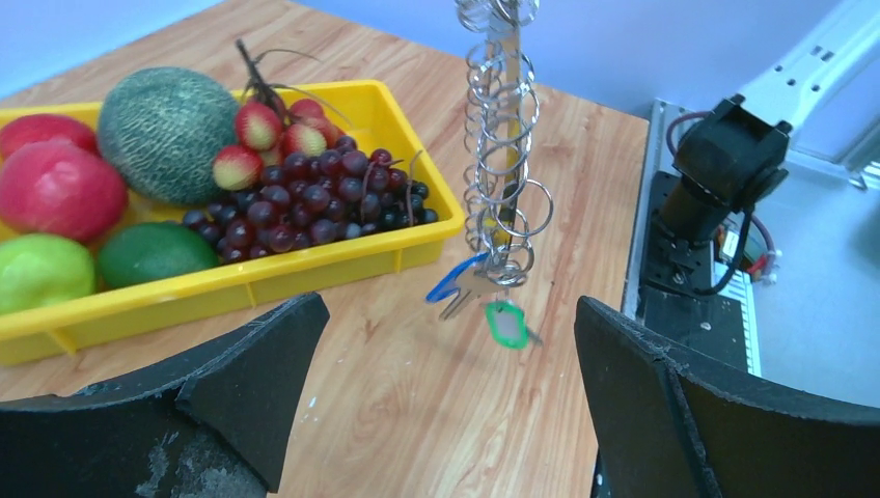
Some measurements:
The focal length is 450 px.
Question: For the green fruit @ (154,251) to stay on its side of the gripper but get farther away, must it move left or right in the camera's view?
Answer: left

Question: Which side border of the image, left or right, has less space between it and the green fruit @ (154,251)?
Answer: left

